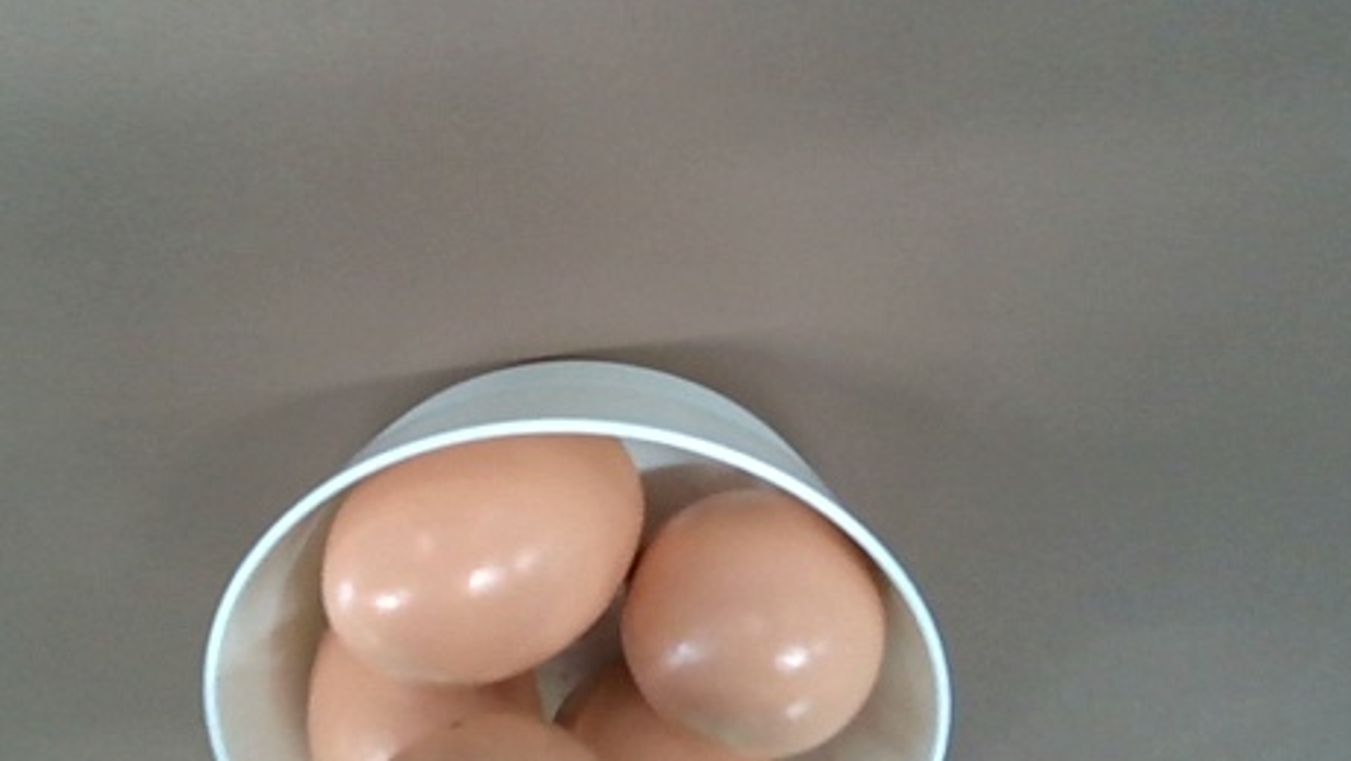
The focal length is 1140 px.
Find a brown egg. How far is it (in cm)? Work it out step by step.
Location: (756, 606)
Endpoints: (638, 562), (875, 680)
Span in pixels = sqrt((875 - 638)^2 + (680 - 562)^2) = 265 px
True span: about 4.1 cm
Depth = focal length * true span / span in pixels = 1140 * 4.1 / 265 = 17.6 cm
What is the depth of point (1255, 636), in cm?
22.3
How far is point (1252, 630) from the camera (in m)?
0.223
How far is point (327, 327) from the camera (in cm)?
20.0
